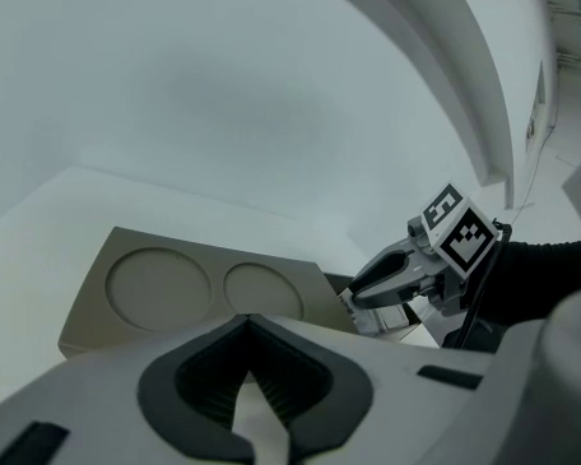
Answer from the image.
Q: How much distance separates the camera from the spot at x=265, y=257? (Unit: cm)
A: 22.1 centimetres
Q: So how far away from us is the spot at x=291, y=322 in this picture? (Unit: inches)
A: 4.0 inches
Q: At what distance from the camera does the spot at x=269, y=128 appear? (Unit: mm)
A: 388 millimetres
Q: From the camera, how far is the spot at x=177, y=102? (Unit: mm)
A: 281 millimetres
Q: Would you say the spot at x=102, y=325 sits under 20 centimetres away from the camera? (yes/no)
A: yes
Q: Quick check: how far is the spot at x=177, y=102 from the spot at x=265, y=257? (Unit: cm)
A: 34.1 centimetres
